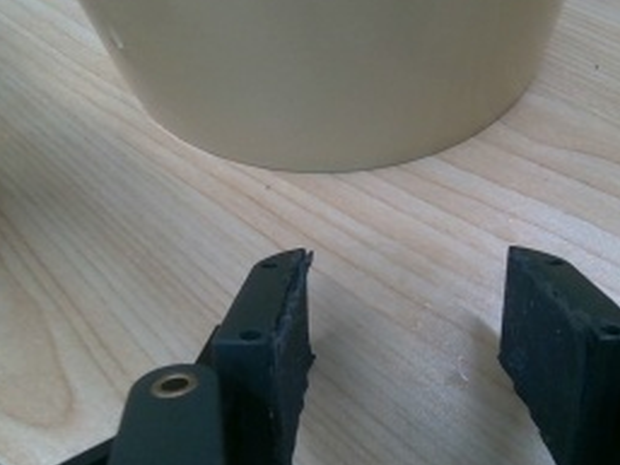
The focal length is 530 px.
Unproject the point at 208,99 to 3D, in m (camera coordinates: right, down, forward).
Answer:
(-0.023, -0.030, 0.124)

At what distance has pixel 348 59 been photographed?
108 mm

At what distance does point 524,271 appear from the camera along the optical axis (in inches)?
3.20

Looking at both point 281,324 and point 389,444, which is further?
point 389,444

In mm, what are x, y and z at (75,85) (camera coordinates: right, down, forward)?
(-69, -44, 165)

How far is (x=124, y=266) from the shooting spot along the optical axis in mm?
127

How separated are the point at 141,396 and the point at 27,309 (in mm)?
73

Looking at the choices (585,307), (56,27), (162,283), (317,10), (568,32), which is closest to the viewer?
(585,307)

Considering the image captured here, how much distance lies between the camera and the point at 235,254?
0.126 meters

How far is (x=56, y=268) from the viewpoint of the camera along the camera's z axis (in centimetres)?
12.9

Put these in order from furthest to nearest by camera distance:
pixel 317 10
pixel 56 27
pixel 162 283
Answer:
pixel 56 27, pixel 162 283, pixel 317 10

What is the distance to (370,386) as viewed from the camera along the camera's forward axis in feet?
0.345

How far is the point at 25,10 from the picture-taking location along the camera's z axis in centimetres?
18.9

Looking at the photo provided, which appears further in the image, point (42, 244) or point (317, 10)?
point (42, 244)

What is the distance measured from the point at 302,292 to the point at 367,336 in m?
0.031

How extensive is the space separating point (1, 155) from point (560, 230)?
0.486 feet

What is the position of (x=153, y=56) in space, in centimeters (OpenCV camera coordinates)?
(-3.4, -3.9, 12.1)

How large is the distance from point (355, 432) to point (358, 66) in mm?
74

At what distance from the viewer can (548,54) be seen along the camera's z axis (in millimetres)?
157

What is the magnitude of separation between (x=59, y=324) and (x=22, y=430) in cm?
2.3

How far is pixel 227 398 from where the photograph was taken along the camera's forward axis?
6.8 cm

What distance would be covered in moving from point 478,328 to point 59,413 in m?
0.088

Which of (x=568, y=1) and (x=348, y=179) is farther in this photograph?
(x=568, y=1)
